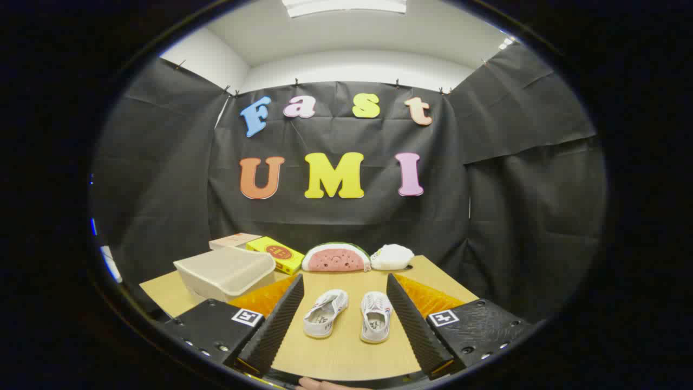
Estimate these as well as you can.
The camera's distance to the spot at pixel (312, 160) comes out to 40.5 inches.
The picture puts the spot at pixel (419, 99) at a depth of 40.5 inches.
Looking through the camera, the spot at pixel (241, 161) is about 40.8 inches away.
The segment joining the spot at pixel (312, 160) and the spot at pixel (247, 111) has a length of 33.2 inches.
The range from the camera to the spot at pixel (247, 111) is 42.4 inches.
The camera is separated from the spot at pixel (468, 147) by 34.0 inches.
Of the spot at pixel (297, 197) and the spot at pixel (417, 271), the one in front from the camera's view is the spot at pixel (417, 271).
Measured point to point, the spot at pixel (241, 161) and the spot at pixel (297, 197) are 21.6 inches apart.
